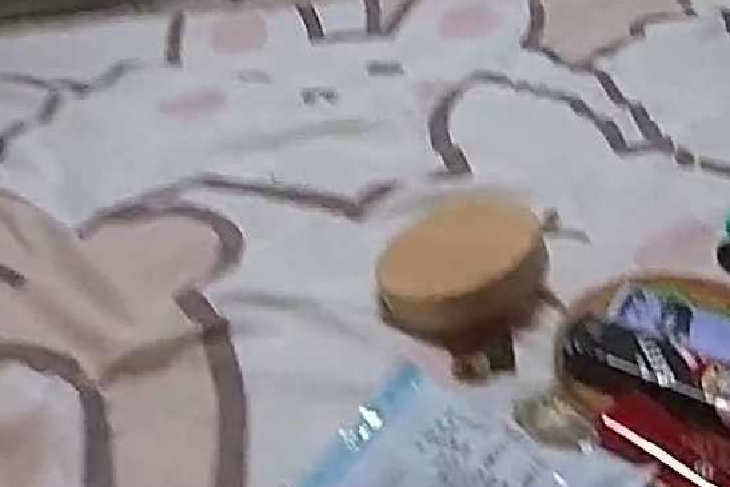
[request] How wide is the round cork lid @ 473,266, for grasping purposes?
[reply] Best guess: 0.06 meters.
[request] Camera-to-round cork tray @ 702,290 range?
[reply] The camera is 0.31 meters from the round cork tray @ 702,290.
